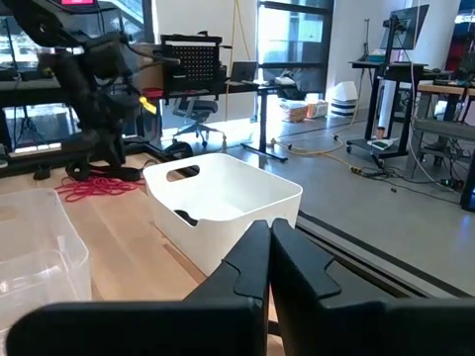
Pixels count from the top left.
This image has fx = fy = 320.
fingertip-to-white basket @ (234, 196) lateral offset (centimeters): left by 2.4
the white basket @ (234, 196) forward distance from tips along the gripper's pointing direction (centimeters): 37.5
